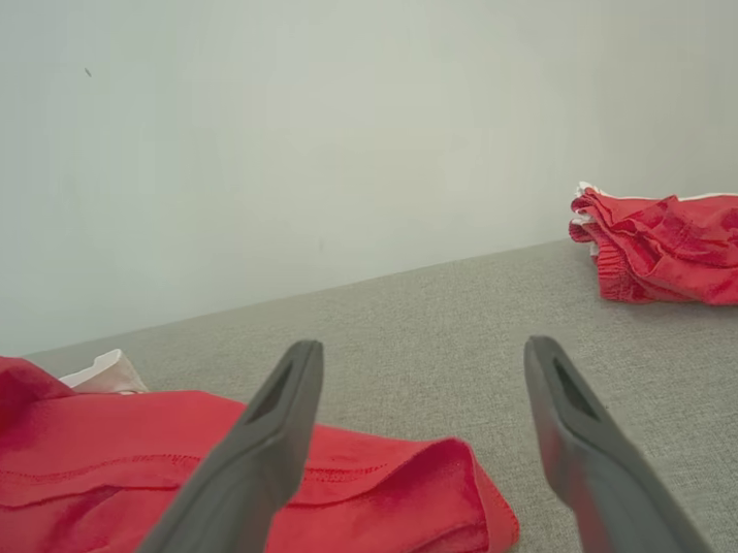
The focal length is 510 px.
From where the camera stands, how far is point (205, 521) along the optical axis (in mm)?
69

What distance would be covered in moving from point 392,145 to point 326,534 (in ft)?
1.582

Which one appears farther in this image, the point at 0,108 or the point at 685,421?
the point at 0,108

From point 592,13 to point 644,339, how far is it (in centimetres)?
41.2

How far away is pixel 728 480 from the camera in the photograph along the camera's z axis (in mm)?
185

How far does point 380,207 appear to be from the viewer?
63.3 cm

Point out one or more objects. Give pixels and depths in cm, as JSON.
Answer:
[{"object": "garment", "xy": [91, 488], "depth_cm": 23.1}]

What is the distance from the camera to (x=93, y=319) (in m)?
0.725

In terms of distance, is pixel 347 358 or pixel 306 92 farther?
pixel 306 92

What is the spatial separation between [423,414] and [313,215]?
16.20 inches

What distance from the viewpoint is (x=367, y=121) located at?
1.969 ft

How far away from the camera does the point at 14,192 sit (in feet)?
2.207

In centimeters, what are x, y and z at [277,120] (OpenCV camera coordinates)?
(-10.0, -17.4, 61.2)

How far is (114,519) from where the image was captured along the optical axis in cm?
22.2

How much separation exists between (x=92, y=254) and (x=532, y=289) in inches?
22.32

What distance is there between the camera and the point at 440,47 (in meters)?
0.567

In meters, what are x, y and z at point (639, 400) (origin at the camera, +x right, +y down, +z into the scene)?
(0.139, 0.063, 0.238)

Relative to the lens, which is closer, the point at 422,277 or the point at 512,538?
the point at 512,538
